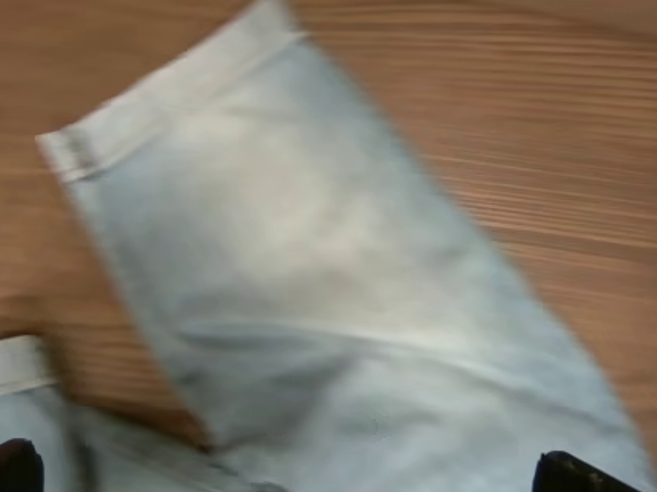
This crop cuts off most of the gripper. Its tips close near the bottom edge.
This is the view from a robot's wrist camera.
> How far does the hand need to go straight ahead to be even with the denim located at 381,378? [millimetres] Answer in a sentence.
Depth-wise, along the approach, the denim located at 381,378 lies in front of the fingers by 228 millimetres.
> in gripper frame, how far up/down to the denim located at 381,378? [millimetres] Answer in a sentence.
In gripper coordinates, the vertical correction needed to align with the denim located at 381,378 is 146 millimetres down.
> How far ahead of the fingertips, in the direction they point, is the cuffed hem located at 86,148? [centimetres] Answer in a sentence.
In the pointing direction, the distance still to close between the jaws and the cuffed hem located at 86,148 is 28.5 centimetres.
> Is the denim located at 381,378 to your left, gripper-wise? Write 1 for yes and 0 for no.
0
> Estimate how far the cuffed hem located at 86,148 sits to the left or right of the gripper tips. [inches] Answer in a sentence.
The lateral shift required before the jaws line up with the cuffed hem located at 86,148 is 5.5 inches left.
